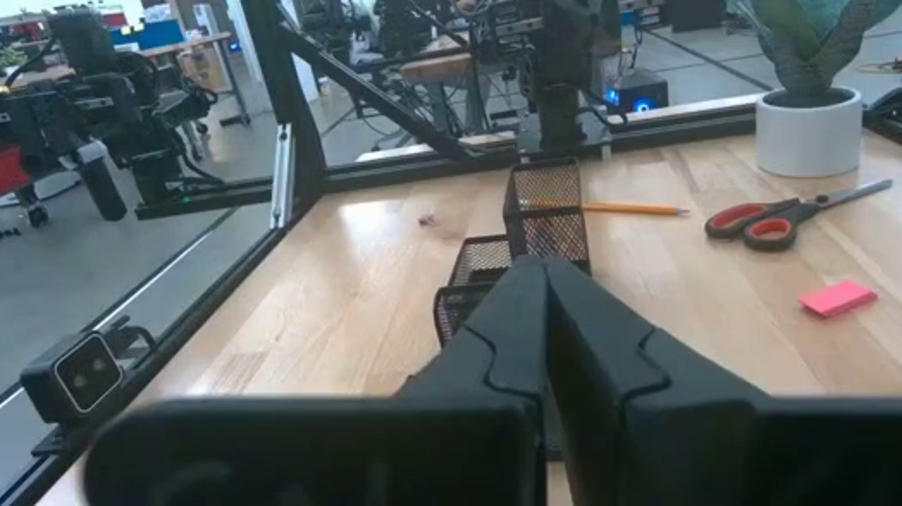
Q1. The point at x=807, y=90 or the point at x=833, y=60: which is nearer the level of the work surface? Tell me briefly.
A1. The one that's lower is the point at x=807, y=90.

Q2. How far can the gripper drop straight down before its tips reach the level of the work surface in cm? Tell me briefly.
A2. The fingertips are 19.0 cm off the work surface.

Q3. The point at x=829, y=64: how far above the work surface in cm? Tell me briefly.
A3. The point at x=829, y=64 is 10.4 cm above the work surface.

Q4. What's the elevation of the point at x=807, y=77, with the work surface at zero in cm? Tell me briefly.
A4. Relative to the work surface, the height of the point at x=807, y=77 is 9.3 cm.

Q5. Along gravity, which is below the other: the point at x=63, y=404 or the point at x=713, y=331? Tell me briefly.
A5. The one that's lower is the point at x=713, y=331.

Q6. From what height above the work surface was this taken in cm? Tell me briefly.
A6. The lens's height over the work surface is 25.0 cm.

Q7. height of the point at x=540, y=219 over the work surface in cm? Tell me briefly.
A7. The point at x=540, y=219 is 9.3 cm above the work surface.

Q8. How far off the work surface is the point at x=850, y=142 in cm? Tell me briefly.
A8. Relative to the work surface, the height of the point at x=850, y=142 is 2.7 cm.

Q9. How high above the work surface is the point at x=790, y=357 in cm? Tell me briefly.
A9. The point at x=790, y=357 is 0.0 cm above the work surface.

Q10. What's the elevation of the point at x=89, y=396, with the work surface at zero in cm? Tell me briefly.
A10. Relative to the work surface, the height of the point at x=89, y=396 is 2.4 cm.

